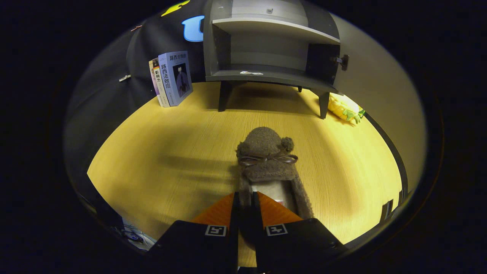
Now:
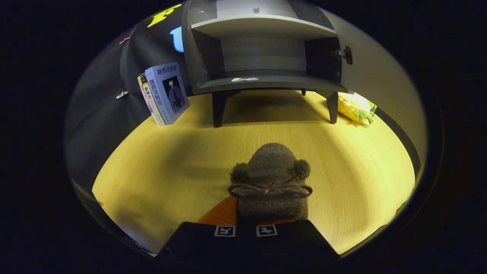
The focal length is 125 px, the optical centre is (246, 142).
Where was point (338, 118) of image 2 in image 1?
[328, 114]
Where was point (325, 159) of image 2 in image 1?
[311, 145]
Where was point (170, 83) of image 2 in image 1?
[179, 69]
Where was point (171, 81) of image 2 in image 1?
[180, 67]
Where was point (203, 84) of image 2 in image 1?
[214, 73]
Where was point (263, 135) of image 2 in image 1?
[261, 121]
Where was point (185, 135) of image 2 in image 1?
[191, 117]
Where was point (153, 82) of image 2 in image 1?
[165, 67]
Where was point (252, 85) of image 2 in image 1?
[257, 79]
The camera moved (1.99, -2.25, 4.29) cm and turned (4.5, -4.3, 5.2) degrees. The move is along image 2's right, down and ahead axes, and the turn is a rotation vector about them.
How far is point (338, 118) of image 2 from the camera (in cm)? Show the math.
Match in image 1: (328, 114)
Lens distortion: too large to triangulate
Depth ≈ 29.0 cm
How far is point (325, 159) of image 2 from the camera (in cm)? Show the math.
Match in image 1: (311, 145)
Lens distortion: too large to triangulate
Depth ≈ 19.5 cm
